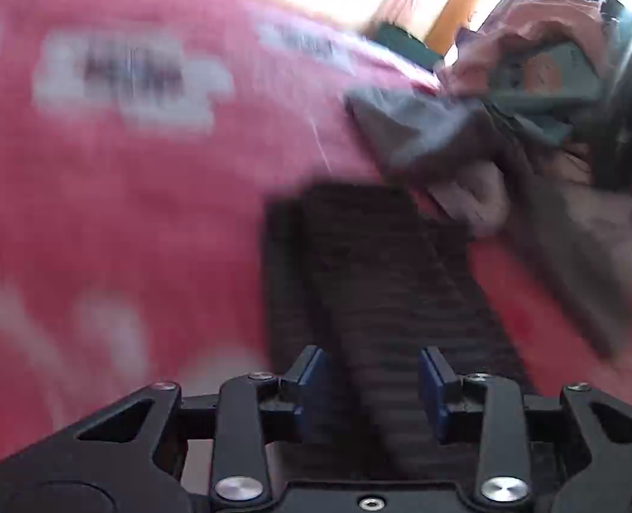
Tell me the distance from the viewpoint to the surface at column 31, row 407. Approx. 15.6 centimeters.
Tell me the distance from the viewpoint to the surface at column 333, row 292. Approx. 25.1 centimeters.
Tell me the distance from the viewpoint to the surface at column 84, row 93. Approx. 33.4 centimeters.
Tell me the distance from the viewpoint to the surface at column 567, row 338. Approx. 37.9 centimeters.
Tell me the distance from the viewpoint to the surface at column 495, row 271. Approx. 40.8 centimeters.
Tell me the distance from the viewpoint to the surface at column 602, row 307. Approx. 40.5 centimeters.
